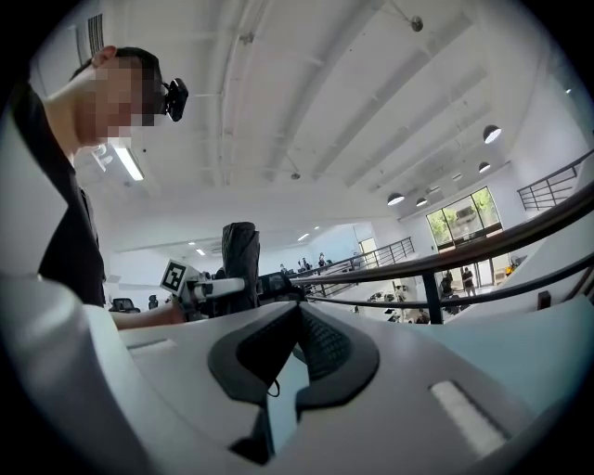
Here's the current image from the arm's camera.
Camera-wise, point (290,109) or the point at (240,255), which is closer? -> The point at (240,255).
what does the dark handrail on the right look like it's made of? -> It looks like dark-painted metal.
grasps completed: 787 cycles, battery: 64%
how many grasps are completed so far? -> 787 cycles of grasps have been completed.
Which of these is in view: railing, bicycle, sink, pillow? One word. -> Railing
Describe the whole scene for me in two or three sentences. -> A fisheye view from a gripper shows its dark jaws over a pale surface, with a person in a dark top wearing a head-mounted device on the left. Behind them is a bright, high-ceilinged white hall with dark railings and hanging lamps. A few people stand on the floor below near tall windows.
